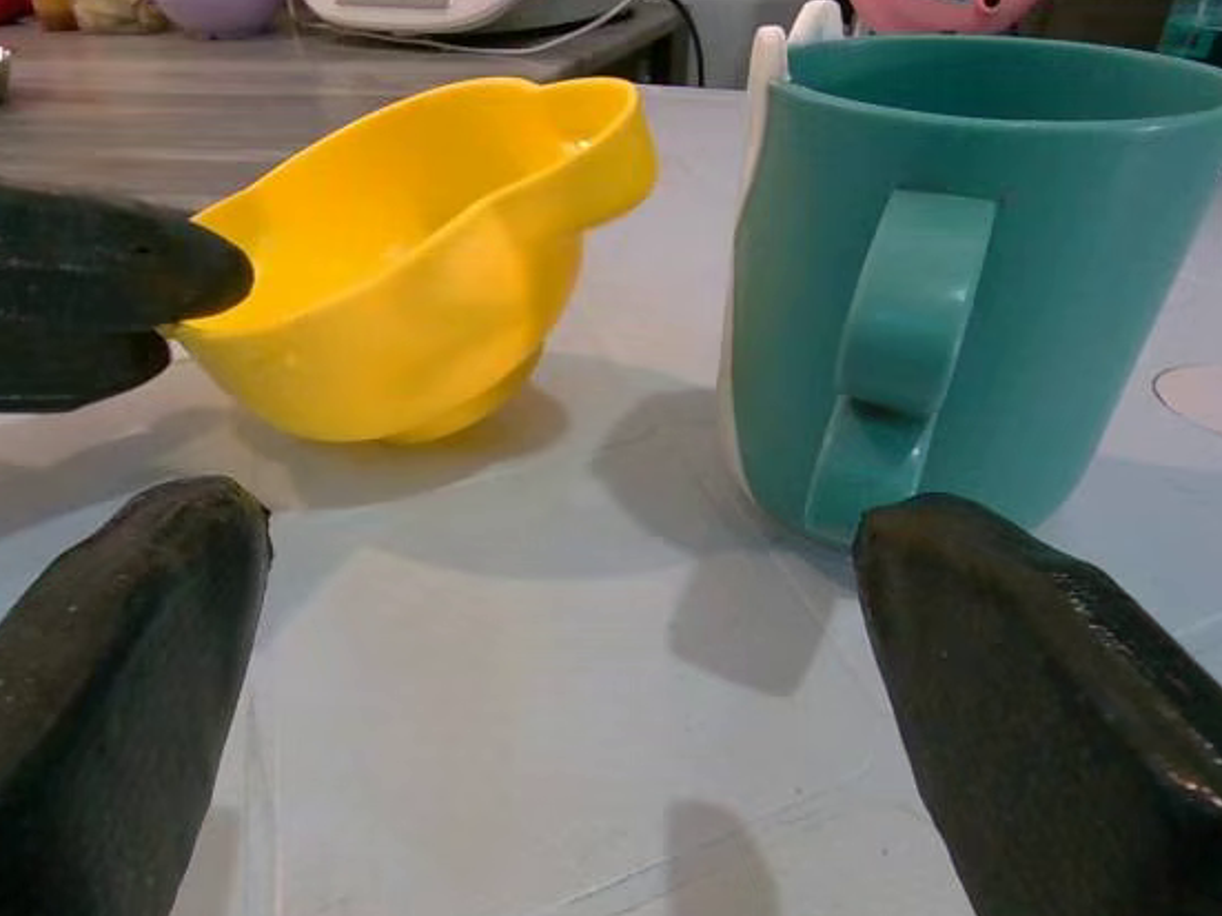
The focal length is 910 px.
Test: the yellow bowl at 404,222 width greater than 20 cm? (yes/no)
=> no
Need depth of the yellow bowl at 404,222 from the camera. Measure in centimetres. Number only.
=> 25.6
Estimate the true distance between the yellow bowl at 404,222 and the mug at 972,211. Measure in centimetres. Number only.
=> 16.4
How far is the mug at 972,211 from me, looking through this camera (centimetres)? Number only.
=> 12.9
